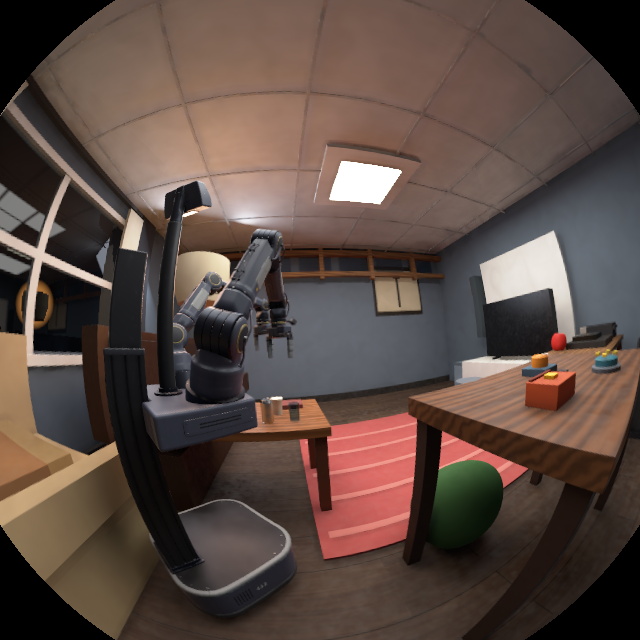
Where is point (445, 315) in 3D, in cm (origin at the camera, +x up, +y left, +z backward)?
(9.3, -258.4, -423.1)

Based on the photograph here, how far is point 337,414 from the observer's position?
291.2 centimetres

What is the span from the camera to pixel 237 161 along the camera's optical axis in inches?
67.62

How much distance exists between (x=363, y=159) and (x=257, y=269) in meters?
1.884

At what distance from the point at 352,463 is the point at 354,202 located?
2.714m

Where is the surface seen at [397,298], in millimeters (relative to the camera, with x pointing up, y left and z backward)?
(402, -1448, -4100)

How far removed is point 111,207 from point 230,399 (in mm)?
2552

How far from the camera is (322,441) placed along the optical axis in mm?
1004

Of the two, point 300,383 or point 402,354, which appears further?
point 402,354

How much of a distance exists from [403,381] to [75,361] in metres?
4.653

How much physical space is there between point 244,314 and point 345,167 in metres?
1.985

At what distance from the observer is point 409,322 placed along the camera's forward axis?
4113 mm

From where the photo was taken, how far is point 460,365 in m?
2.858

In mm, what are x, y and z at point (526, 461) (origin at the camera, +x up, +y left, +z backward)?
(-233, -341, -214)

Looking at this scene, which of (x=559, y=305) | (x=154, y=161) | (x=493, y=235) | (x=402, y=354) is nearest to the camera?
(x=154, y=161)

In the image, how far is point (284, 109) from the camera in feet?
3.950

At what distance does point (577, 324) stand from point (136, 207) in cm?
541.3

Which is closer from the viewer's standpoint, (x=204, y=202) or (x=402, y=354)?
(x=204, y=202)

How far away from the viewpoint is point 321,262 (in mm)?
3781

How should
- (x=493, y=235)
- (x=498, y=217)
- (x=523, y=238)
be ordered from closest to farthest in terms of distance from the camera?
1. (x=523, y=238)
2. (x=498, y=217)
3. (x=493, y=235)

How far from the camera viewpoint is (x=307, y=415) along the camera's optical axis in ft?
3.956

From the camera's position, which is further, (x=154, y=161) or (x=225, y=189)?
(x=225, y=189)

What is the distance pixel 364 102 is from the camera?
1.153m
